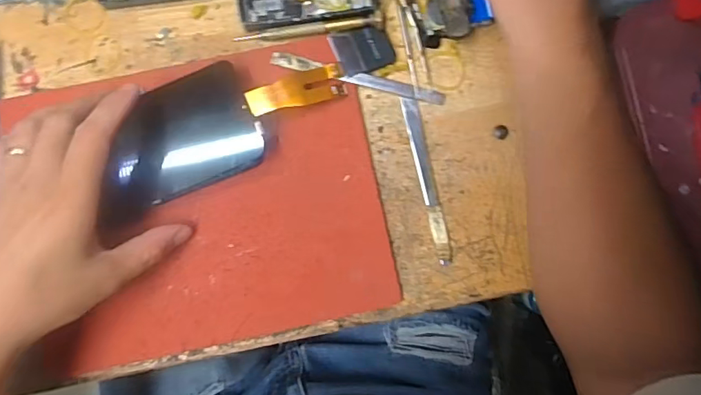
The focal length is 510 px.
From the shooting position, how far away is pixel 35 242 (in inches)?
11.40

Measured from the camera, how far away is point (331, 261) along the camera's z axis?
360mm

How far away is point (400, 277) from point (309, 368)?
0.191 meters

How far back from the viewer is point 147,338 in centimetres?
35.4

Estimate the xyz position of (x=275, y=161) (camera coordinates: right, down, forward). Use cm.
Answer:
(-5.4, -2.6, 36.9)

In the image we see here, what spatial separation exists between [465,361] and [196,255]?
0.310 m

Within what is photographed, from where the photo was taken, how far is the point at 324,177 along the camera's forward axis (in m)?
0.367

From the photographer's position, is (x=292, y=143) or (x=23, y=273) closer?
(x=23, y=273)

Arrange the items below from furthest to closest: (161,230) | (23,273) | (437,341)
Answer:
(437,341) > (161,230) > (23,273)

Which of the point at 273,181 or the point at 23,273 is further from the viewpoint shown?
the point at 273,181

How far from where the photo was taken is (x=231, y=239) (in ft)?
1.192

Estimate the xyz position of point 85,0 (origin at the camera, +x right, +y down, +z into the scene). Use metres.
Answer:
(-0.195, -0.145, 0.373)

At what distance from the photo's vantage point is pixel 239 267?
36.3 centimetres

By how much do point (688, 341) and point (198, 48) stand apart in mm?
378

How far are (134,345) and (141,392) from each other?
0.466ft

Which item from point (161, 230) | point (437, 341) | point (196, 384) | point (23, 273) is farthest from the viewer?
point (437, 341)

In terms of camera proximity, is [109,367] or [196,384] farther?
[196,384]

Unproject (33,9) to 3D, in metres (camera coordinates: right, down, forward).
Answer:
(-0.234, -0.139, 0.375)

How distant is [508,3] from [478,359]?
404 millimetres

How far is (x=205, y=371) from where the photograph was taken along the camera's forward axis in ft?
1.590

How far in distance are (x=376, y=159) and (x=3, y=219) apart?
23.7 centimetres

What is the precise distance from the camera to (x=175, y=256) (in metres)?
0.361

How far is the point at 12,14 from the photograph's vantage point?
1.231 ft
